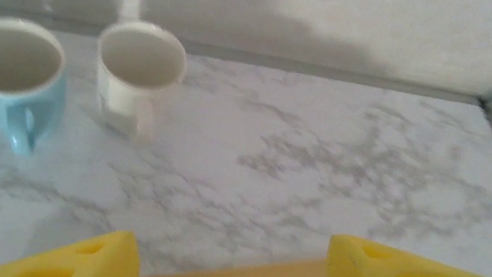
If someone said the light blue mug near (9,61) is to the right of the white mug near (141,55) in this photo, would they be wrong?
yes

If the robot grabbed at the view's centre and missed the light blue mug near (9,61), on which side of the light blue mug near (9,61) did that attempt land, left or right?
right

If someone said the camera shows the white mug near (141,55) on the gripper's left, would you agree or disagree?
agree

